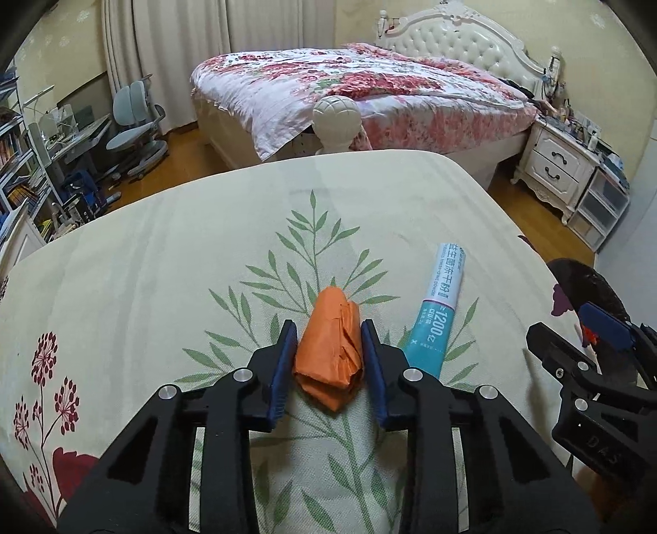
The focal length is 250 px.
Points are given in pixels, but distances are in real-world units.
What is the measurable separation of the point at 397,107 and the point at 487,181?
42.73 inches

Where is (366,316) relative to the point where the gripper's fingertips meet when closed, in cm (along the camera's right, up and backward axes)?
(2.0, 0.7, -0.4)

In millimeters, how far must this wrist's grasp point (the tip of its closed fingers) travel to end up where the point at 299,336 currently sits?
16

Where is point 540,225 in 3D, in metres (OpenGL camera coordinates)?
(1.328, 0.250, -1.171)

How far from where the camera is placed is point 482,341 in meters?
0.123

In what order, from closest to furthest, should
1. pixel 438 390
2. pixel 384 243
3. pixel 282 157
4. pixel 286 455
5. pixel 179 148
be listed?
pixel 438 390 < pixel 286 455 < pixel 384 243 < pixel 282 157 < pixel 179 148

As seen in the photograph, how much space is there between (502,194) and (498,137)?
0.563 metres

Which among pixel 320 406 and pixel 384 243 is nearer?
pixel 320 406

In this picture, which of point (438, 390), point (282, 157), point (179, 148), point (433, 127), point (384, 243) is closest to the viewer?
point (438, 390)

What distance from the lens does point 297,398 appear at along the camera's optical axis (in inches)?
4.18

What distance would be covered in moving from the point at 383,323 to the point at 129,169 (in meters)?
2.416

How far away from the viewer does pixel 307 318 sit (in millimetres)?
134

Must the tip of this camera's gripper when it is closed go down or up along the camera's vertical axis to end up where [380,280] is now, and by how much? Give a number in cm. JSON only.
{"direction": "up", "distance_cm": 2.6}

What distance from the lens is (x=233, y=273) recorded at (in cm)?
15.3

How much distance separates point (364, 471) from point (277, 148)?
49.2 centimetres

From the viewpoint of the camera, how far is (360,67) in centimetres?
71.3

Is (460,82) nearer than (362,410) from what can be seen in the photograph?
No

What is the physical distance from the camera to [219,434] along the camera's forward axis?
5.0 centimetres

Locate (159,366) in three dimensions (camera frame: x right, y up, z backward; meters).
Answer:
(-0.095, -0.057, -0.111)

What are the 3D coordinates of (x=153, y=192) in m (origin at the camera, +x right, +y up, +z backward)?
(-1.216, 0.507, -1.389)

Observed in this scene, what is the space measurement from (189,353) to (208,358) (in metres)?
0.013

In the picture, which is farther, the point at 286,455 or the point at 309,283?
the point at 309,283

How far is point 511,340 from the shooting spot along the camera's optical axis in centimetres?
12.1

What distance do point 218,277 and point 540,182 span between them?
76.80 inches

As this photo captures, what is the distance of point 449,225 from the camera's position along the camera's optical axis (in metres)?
0.183

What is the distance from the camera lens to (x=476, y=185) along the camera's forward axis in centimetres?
23.1

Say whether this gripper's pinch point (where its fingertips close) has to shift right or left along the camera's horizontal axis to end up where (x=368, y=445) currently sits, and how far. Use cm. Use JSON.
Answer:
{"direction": "right", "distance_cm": 1.7}
